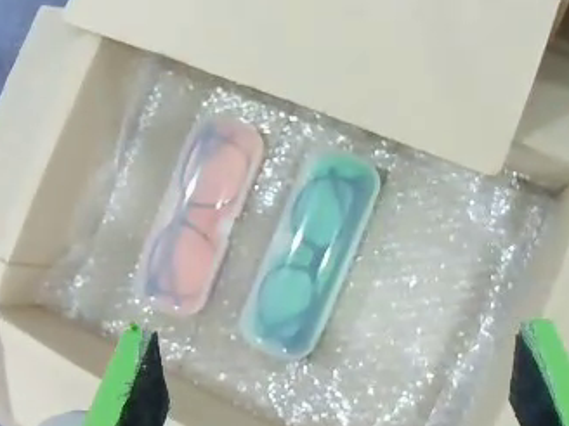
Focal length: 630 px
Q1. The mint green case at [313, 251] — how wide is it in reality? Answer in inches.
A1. 2.6 in.

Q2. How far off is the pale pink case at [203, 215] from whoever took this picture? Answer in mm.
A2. 506 mm.

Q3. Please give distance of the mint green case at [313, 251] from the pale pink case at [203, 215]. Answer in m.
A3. 0.101 m.

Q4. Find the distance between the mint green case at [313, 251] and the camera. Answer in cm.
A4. 46.4 cm.

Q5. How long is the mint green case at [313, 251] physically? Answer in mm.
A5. 165 mm.

